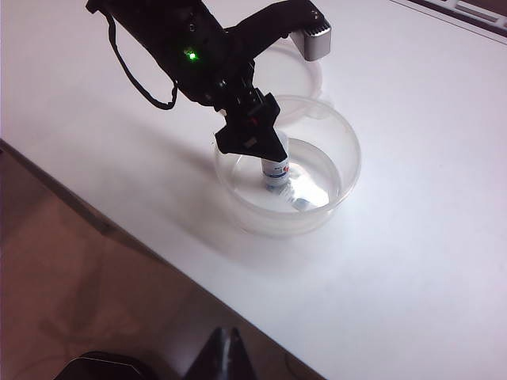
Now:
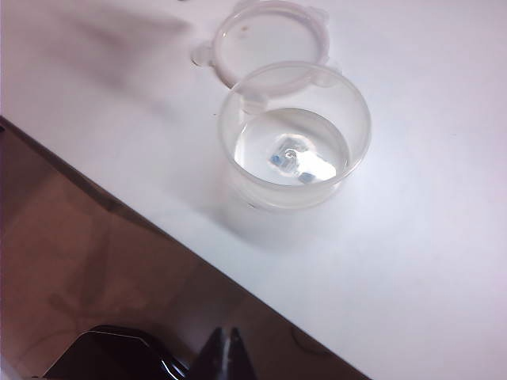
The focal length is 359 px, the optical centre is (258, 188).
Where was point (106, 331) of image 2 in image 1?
[96, 357]
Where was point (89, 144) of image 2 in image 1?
[89, 169]
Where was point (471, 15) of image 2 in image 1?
[456, 53]
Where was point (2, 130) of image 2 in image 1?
[1, 152]
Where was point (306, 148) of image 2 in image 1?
[300, 176]
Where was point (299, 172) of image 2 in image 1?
[293, 198]
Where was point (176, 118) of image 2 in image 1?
[174, 145]
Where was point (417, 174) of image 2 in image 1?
[406, 202]
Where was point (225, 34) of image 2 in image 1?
hidden
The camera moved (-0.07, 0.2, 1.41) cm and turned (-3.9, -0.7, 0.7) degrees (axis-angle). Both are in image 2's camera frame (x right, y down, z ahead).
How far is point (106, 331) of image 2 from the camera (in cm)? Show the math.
Same point in image 1: (96, 357)
Lens distortion: small
Without the rotation = (96, 357) rotated by (3.9, 0.7, -0.7) degrees = (108, 329)
Shift in x = 108 - 106 = 2 px, too small to triangulate
Estimated depth ~ 103.8 cm
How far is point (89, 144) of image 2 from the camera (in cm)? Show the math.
Same point in image 1: (89, 169)
Lens distortion: small
Without the rotation = (89, 169) rotated by (3.9, 0.7, -0.7) degrees = (93, 147)
Shift in x = 93 - 89 = 4 px, too small to triangulate
Estimated depth ~ 45.7 cm
